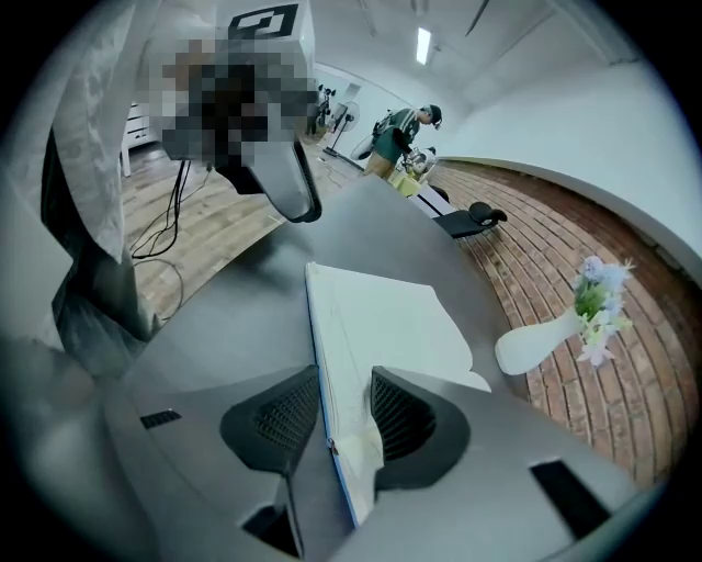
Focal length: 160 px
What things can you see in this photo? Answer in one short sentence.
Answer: I can see a grey table, a book, a white vase with flowers, a person in a cap, a standing fan and a brick-patterned wall.
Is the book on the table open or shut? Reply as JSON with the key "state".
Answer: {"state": "open"}
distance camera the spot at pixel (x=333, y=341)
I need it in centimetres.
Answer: 14 centimeters
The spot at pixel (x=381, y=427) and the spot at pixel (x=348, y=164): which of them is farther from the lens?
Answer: the spot at pixel (x=348, y=164)
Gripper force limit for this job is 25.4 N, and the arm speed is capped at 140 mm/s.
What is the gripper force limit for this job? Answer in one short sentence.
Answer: The gripper force limit is 25.4 N.
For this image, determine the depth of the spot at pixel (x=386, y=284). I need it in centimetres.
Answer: 21 centimeters
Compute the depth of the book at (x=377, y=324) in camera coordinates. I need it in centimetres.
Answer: 16 centimeters
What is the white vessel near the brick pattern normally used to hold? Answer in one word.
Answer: Flowers
